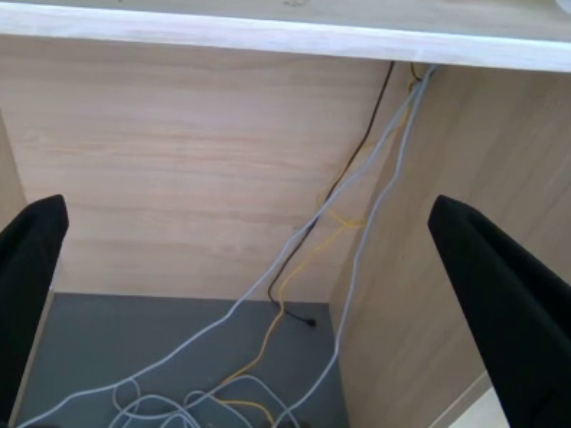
The spot at x=411, y=300 has a depth from the camera of 87.3 cm.
Depth comparison of the spot at x=328, y=257 and the spot at x=495, y=186: the farther is the spot at x=328, y=257.
The estimated depth of the spot at x=111, y=231 from the camera is 107.7 cm.
Seen from the camera, the spot at x=279, y=264 lies at a depth of 119.4 cm.
The distance of the spot at x=377, y=399 from the spot at x=328, y=257 is about 34.2 cm.
Measured from the camera, the spot at x=377, y=399 is 99.1 cm away.
The camera is separated from the spot at x=150, y=177 by 98.2 cm.
